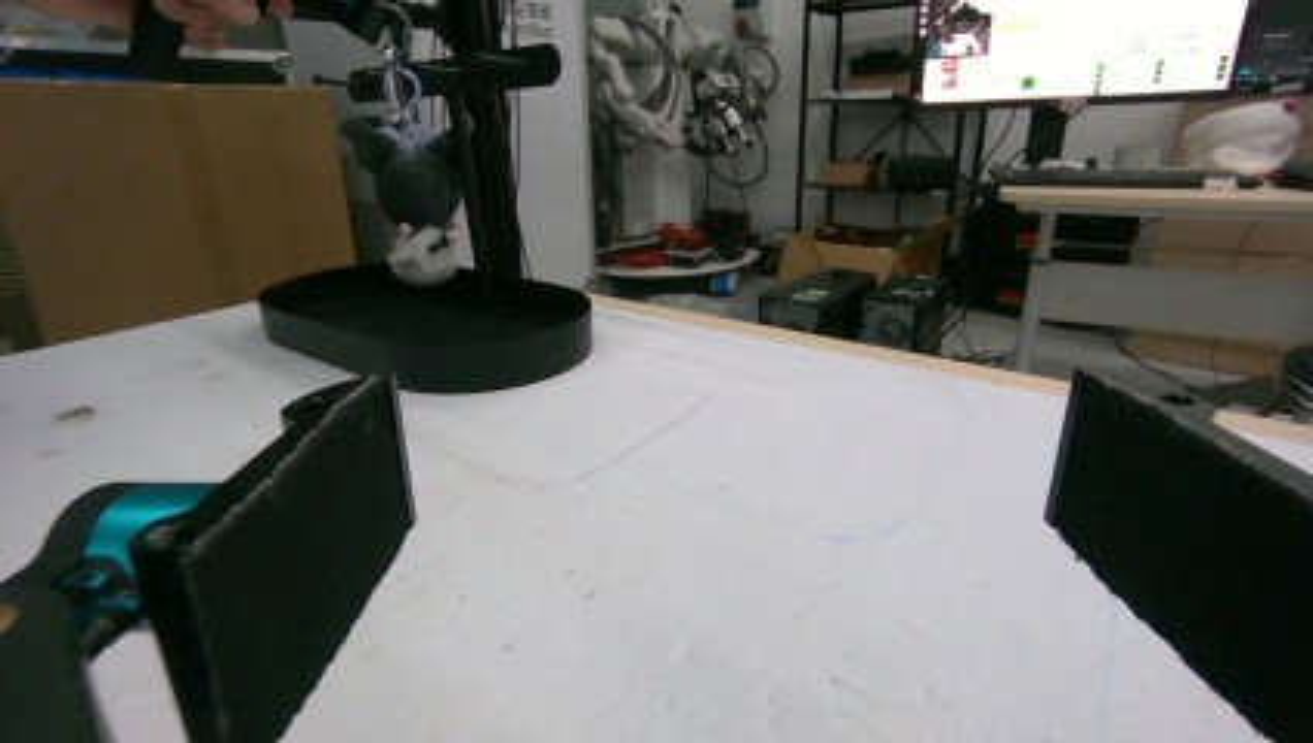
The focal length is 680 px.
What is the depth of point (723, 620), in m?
0.221
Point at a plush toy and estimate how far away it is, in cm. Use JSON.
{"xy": [407, 159], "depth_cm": 49.5}
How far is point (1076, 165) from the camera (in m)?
1.473
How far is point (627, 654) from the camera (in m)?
0.207
